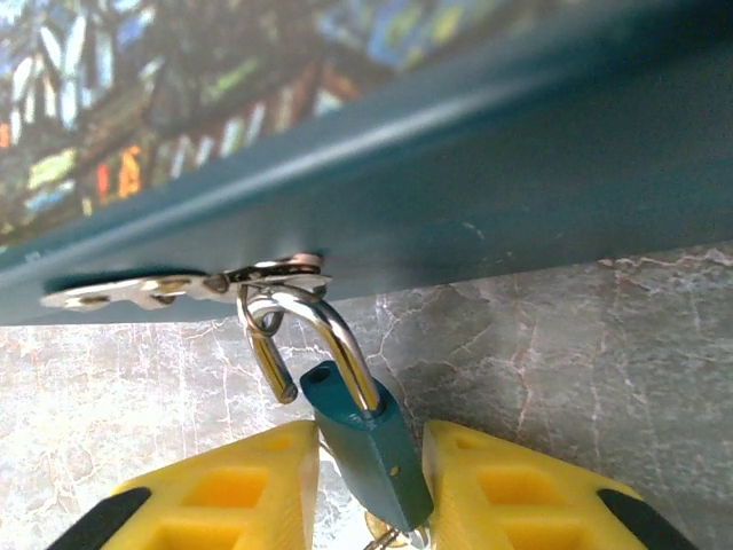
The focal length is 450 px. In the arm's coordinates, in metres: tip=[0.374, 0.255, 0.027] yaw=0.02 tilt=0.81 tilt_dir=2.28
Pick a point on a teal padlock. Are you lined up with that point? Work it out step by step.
Teal padlock: at (364, 441)
Spot straight below the gripper: (372, 439)
Gap right in the image ≈ 0.010 m
Gap up in the image ≈ 0.005 m
Image right, in the arm's axes = (cos(yaw), sin(yaw)) = (cos(0.02), sin(0.02)) = (1.000, 0.020)
Image up, in the arm's axes = (-sin(yaw), cos(yaw)) = (-0.020, 1.000)
Move = gap right × image right + gap up × image up = 0.010 × (1.000, 0.020) + 0.005 × (-0.020, 1.000) = (0.010, 0.005) m
New position = tip + move = (0.374, 0.255) + (0.010, 0.005) = (0.384, 0.260) m
Length of the move = √(0.010² + 0.005²) = 0.011 m
Lined up (within 0.02 m)? 0.011 < 0.02, so yes
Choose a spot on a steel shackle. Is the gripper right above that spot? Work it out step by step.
Steel shackle: at (332, 327)
Spot straight below the gripper: (372, 439)
Gap right in the image ≈ 0.012 m (measured in the arm's xy plane; from this camera angle, the point appears left of the landing spot)
Gap up in the image ≈ 0.024 m
Image right, in the arm's axes = (cos(yaw), sin(yaw)) = (cos(0.02), sin(0.02)) = (1.000, 0.020)
Image up, in the arm's axes = (-sin(yaw), cos(yaw)) = (-0.020, 1.000)
Move = gap right × image right + gap up × image up = 0.012 × (1.000, 0.020) + 0.024 × (-0.020, 1.000) = (0.012, 0.024) m
New position = tip + move = (0.374, 0.255) + (0.012, 0.024) = (0.386, 0.279) m
Length of the move = √(0.012² + 0.024²) = 0.027 m
Lined up (within 0.02 m)? 0.027 ≥ 0.02, so no
